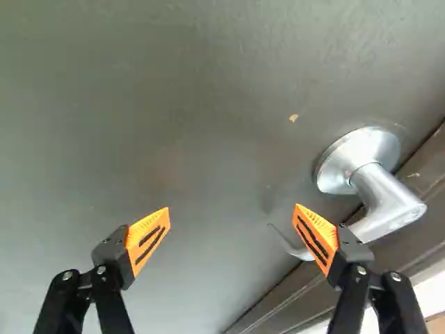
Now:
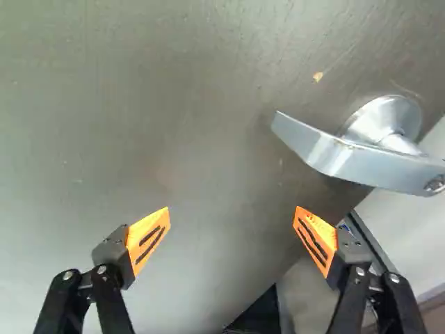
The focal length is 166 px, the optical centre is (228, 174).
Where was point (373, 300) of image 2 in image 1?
on the gripper
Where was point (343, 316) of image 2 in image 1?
on the gripper
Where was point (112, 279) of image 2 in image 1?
on the gripper
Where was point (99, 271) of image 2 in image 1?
on the gripper
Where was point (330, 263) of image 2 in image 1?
on the gripper
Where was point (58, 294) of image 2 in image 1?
on the gripper
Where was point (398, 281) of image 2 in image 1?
on the gripper
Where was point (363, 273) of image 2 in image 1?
on the gripper
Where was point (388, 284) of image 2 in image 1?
on the gripper
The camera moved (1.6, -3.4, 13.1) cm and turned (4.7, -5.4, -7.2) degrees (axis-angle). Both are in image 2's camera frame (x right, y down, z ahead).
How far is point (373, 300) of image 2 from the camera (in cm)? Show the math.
Match in image 1: it moves with the camera, so can't triangulate
Depth by eye ≈ 10.2 cm
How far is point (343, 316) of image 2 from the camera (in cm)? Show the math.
Match in image 1: it moves with the camera, so can't triangulate
Depth by eye ≈ 8.0 cm
